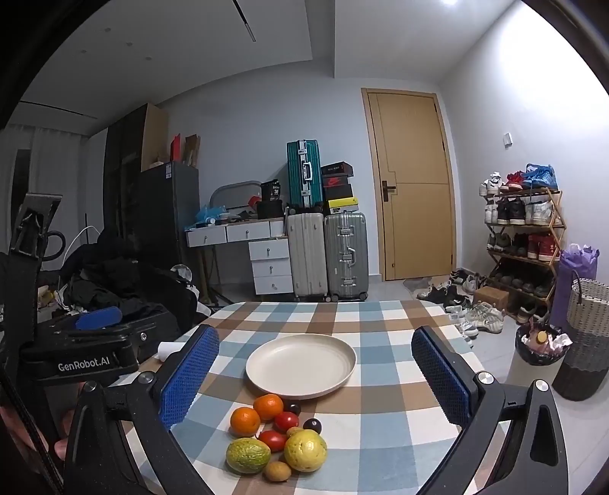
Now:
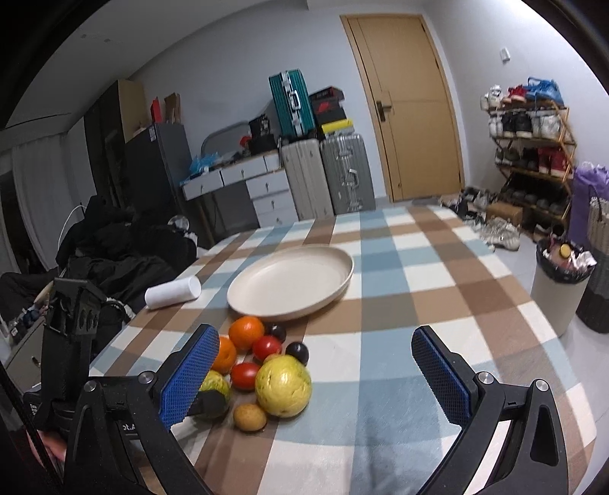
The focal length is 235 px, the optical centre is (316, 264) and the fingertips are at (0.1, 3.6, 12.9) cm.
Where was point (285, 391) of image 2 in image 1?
[312, 454]
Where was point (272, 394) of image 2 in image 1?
[303, 456]
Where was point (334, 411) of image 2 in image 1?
[341, 468]
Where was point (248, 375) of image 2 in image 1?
[273, 440]
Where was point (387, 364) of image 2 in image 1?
[380, 438]
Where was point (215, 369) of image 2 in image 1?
[243, 433]
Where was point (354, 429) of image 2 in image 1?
[356, 481]
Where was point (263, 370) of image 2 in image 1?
[294, 439]
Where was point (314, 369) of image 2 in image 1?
[324, 439]
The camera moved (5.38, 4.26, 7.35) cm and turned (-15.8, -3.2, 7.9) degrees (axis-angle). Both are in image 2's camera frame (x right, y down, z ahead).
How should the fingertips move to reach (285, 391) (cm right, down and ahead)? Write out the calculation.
Match in image 1: (312, 454)
Lens distortion: too large to triangulate
Estimated depth ~ 15.5 cm
Right of the camera ~ -2.3 cm
Down from the camera ~ 9.4 cm
From the fingertips = (right, down, depth) - fingertips = (-2.3, 9.4, 15.5) - (0.1, 3.6, 12.9) = (-2.4, 5.8, 2.6) cm
If I closed now, would that point be between the fingertips? no
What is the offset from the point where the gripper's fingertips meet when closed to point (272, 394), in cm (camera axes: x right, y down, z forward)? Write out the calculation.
Match in image 1: (303, 456)
Lens distortion: too large to triangulate
Estimated depth ~ 15.4 cm
Right of the camera ~ -3.2 cm
Down from the camera ~ 9.7 cm
From the fingertips = (right, down, depth) - fingertips = (-3.2, 9.7, 15.4) - (0.1, 3.6, 12.9) = (-3.3, 6.1, 2.5) cm
If I closed now, would that point be between the fingertips? no
